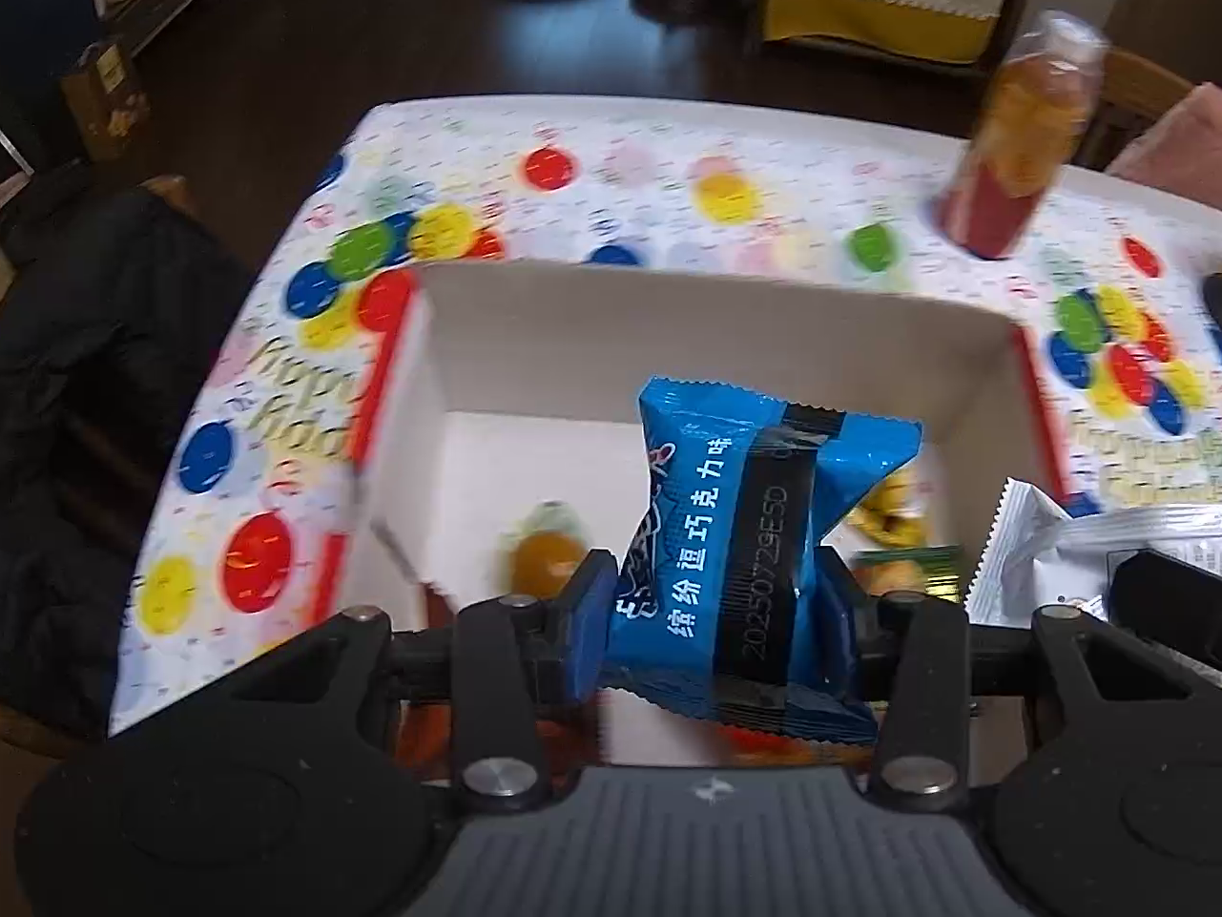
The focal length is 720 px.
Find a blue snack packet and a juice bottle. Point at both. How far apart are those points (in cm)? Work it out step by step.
Blue snack packet: pixel (748, 552), depth ≈ 13.0 cm
Juice bottle: pixel (1025, 142), depth ≈ 41.5 cm
Offset across the image ≈ 27.8 cm
Depth offset = 41.5 − 13.0 = 28.5 cm
Distance = √(offset across the image² + depth offset²) = √(27.8² + 28.5²) = 39.8 cm
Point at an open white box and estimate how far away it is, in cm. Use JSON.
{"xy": [719, 323], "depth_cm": 31.6}
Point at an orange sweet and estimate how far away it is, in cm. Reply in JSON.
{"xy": [548, 557], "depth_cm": 29.6}
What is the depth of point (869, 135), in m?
0.561
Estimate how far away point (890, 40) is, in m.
1.818
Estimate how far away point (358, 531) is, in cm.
22.6
